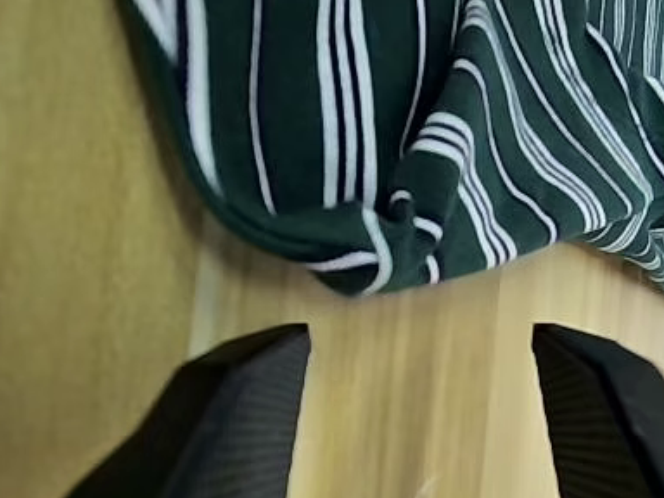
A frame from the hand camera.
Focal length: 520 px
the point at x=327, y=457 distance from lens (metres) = 0.136
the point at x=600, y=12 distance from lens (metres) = 0.222
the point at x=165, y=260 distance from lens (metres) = 0.103
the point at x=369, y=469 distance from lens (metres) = 0.146
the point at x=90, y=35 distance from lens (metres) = 0.096
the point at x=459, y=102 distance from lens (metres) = 0.140
